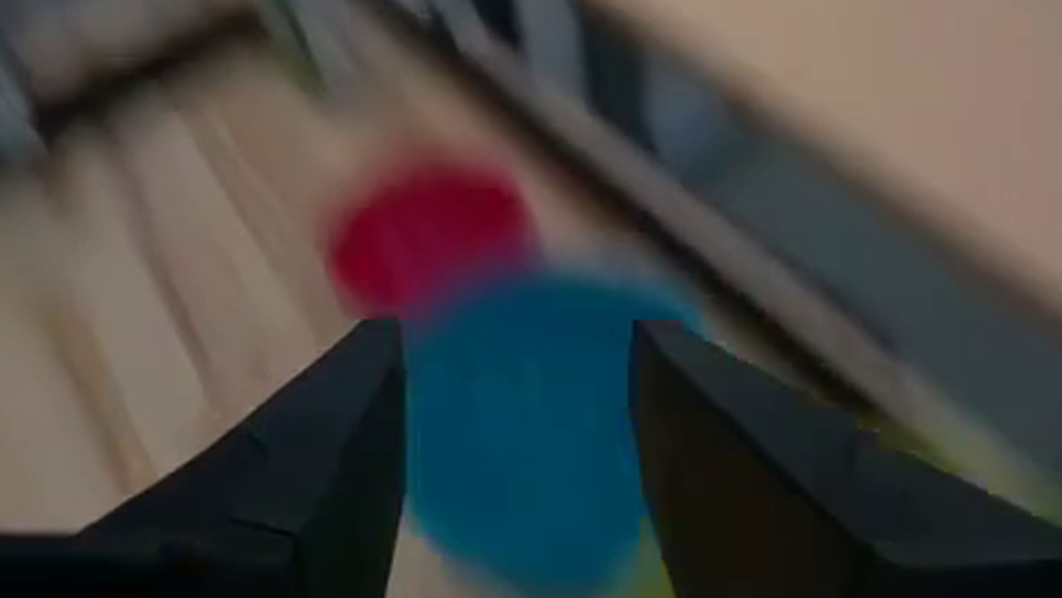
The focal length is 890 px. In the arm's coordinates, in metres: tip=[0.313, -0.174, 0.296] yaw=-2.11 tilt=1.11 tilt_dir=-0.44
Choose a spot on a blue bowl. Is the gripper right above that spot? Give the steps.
Blue bowl: pixel (484, 440)
Spot straight below the gripper: below the picture
Gap right in the picture ~ -0.043 m
Gap up in the picture ~ 0.143 m
Picture right, in the arm's axes = (cos(yaw), sin(yaw)) = (cos(-2.11), sin(-2.11)) = (-0.513, -0.858)
Picture up, in the arm's axes = (-sin(yaw), cos(yaw)) = (0.858, -0.513)
Move = gap right * picture right + gap up * picture up = -0.043 * (-0.513, -0.858) + 0.143 * (0.858, -0.513) = (0.145, -0.036) m
Target = tip + move = (0.313, -0.174) + (0.145, -0.036) = (0.458, -0.210) m
Distance to move = sqrt(0.145**2 + (-0.036)**2) = 0.149 m
Lined up (within 0.02 m)? 0.149 >= 0.02, so no
